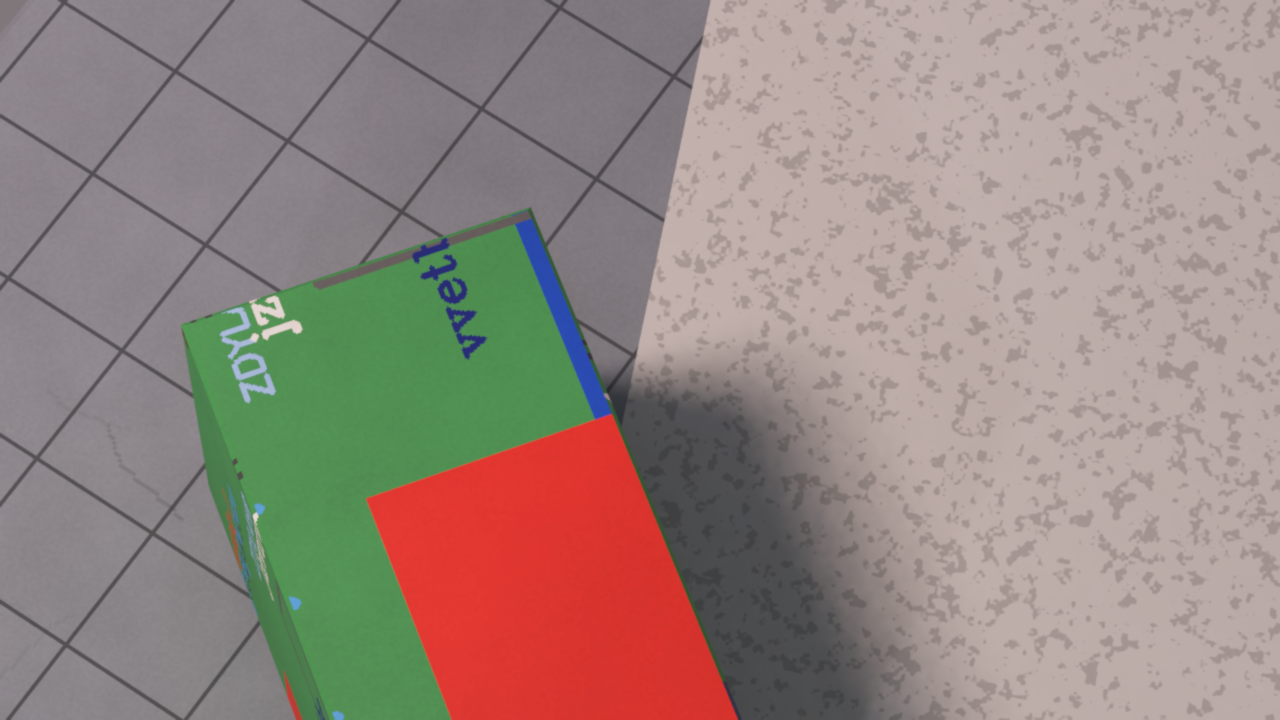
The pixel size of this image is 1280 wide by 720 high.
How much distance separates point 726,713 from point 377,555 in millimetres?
67

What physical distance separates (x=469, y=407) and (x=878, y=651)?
0.358 ft

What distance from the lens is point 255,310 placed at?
887 mm

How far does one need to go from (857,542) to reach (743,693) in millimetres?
38

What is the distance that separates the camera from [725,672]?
94.1cm

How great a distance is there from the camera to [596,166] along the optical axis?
3.231ft

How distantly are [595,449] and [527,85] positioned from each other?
0.136m

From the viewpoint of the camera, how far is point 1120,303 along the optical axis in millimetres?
974

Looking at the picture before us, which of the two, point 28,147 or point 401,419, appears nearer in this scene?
point 401,419

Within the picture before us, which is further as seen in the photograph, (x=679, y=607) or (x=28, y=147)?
(x=28, y=147)

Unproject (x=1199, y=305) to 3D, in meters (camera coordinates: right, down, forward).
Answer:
(0.110, -0.011, 0.974)

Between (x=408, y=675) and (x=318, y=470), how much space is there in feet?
0.137

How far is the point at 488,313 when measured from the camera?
887 mm

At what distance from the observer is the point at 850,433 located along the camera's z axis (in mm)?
961

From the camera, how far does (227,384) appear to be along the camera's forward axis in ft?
2.889

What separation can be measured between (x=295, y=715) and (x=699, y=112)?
15.0 centimetres

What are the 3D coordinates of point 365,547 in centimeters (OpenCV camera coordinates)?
(-4.8, 3.3, 86.8)

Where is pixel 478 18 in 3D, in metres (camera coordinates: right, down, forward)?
(-0.032, -0.069, 0.998)

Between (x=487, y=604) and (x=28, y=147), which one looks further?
(x=28, y=147)

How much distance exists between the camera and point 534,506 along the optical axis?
0.872m

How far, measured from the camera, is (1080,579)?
950 mm
